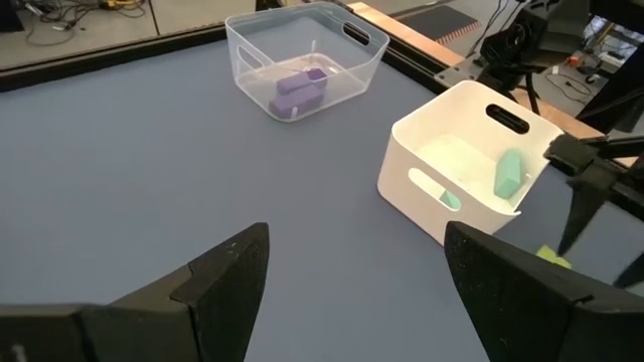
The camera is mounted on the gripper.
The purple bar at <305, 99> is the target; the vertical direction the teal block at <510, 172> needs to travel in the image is up.
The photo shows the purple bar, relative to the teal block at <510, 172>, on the left.
